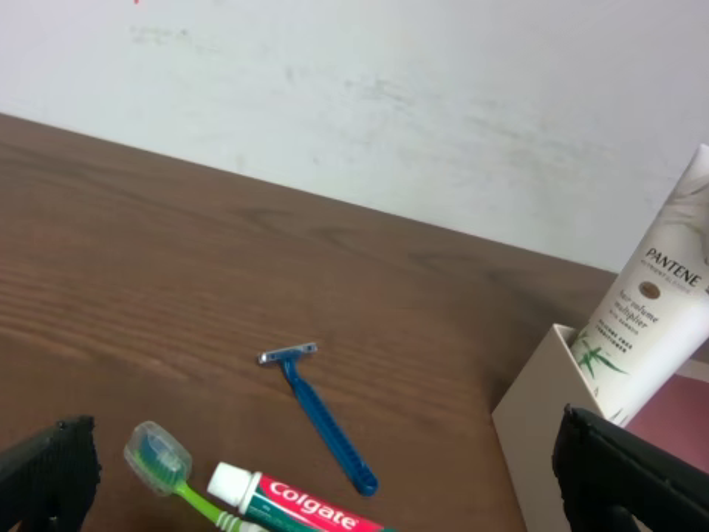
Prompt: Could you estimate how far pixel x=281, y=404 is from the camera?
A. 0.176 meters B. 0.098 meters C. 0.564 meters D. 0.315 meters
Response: D.

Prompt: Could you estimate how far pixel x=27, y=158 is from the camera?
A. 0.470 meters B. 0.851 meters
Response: A.

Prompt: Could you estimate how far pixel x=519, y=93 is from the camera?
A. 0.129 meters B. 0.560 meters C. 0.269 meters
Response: B.

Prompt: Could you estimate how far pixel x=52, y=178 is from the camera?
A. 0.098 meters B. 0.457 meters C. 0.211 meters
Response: B.

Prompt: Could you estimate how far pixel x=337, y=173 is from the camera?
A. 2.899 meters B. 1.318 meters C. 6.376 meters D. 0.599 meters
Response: D.

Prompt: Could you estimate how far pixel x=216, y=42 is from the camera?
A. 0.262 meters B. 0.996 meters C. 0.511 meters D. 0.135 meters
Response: C.

